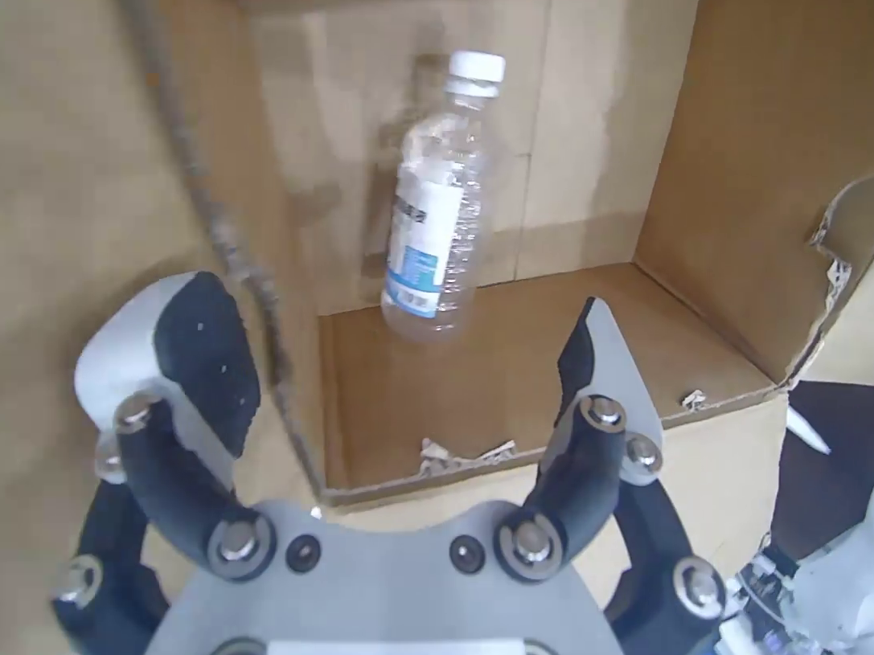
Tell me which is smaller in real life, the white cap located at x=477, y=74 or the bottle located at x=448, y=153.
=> the white cap
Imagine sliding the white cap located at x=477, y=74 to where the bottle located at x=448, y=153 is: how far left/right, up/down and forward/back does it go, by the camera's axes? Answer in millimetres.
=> left 13 mm / down 36 mm / forward 19 mm
